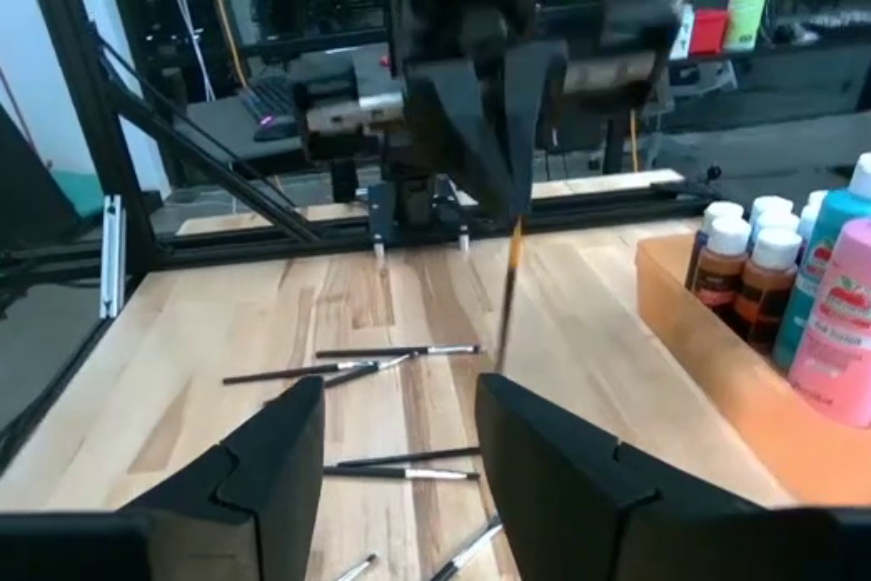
Operator: As seen in the frame, should the pink bottle seen at 835,374 be carried up or down to reach the blue bottle seen at 850,202?
Robot: up
Operator: Is the gripper to the right of the pink bottle seen at 835,374? Reply YES or NO.
Robot: NO
Operator: Along the horizontal axis, is the blue bottle seen at 850,202 left of the end effector? Reply YES or NO.
Robot: NO
